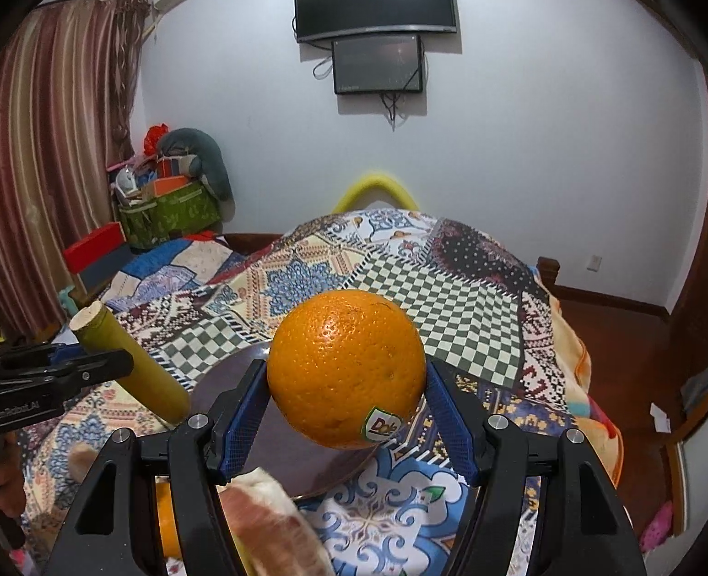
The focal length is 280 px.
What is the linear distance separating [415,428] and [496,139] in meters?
1.27

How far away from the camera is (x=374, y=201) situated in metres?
1.35

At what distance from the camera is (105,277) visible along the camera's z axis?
775mm

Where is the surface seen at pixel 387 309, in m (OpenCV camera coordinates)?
(0.012, 0.008, 0.105)

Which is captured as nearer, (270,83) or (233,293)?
(233,293)

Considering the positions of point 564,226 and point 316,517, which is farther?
point 564,226

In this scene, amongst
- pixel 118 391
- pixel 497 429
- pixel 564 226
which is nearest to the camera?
pixel 497 429

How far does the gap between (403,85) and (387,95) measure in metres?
0.11

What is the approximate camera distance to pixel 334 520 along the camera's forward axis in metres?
0.15

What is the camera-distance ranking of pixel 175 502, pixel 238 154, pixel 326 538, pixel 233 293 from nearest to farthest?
pixel 175 502, pixel 326 538, pixel 233 293, pixel 238 154

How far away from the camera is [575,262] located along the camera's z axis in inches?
46.91

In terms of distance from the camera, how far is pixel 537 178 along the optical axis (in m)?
1.05

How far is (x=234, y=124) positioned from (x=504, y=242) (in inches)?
62.07

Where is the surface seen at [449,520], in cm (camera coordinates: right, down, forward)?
(7.0, 16.3, 14.2)

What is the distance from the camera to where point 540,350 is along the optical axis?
1.020 feet

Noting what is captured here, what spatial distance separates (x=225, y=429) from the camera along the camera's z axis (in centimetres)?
6.8

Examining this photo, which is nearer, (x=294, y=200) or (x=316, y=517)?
(x=316, y=517)

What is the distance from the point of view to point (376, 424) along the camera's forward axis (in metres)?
0.09

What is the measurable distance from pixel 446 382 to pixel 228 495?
0.14m

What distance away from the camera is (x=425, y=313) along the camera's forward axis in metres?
0.37

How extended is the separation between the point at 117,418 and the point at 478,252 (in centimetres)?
59.5

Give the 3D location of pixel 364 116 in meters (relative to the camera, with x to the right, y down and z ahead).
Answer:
(0.052, -0.795, 1.142)

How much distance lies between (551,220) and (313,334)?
4.845 feet
